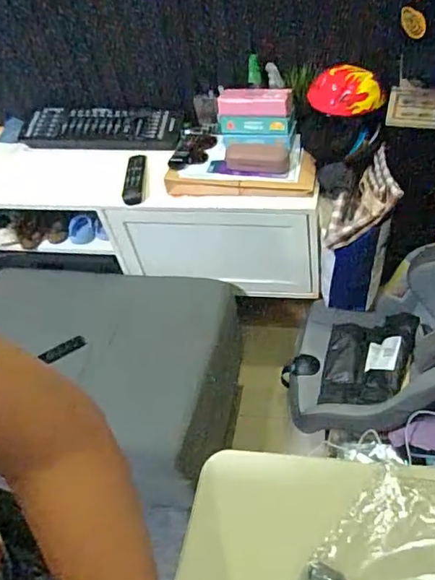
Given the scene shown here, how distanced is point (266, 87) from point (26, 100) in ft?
2.53

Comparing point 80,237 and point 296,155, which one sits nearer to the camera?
point 296,155

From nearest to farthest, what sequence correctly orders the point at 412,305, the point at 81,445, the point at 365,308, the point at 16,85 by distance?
the point at 81,445
the point at 412,305
the point at 365,308
the point at 16,85

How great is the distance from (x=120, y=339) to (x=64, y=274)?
24.9cm

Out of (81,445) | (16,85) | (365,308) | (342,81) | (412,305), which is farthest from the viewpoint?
(16,85)

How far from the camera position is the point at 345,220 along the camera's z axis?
1.18 meters

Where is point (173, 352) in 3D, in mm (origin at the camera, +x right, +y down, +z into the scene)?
(-118, 182, 1528)

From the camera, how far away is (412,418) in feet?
3.81

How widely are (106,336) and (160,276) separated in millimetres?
243

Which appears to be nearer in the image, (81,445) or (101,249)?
(81,445)

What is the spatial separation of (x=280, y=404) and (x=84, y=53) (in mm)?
1200

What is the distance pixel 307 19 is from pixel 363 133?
0.990ft

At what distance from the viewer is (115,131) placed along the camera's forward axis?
1540 mm

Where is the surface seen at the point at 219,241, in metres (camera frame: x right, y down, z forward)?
(0.013, -0.133, 1.353)

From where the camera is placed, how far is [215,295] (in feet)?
4.86

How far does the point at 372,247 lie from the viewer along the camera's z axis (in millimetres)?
1341

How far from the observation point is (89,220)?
1.51 meters

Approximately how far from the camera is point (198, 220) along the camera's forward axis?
131.4 cm

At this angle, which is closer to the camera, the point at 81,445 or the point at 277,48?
the point at 81,445

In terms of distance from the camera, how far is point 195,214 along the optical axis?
130.8 cm

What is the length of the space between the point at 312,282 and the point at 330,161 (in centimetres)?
34.0

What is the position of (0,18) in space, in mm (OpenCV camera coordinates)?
(-579, -748, 1472)

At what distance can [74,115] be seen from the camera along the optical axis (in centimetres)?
159.3
